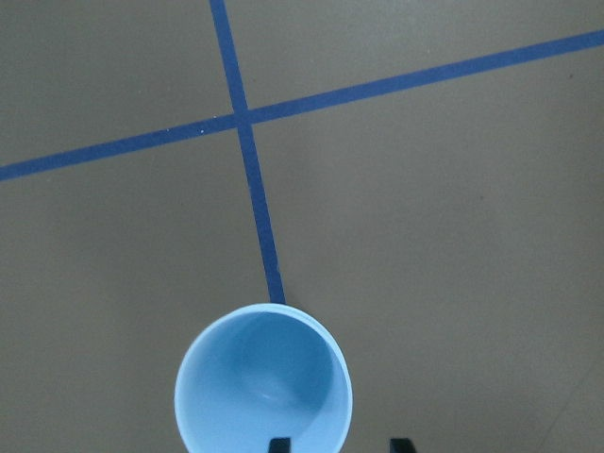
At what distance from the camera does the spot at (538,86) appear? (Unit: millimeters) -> 285 millimeters.
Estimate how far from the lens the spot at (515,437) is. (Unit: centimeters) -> 27.5 centimeters.
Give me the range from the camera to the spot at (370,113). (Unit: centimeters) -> 29.1 centimeters.
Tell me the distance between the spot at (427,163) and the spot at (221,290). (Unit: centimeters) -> 16.0 centimeters.
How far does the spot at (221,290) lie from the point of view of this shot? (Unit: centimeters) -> 29.1 centimeters.
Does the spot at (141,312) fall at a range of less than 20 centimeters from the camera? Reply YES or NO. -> NO.
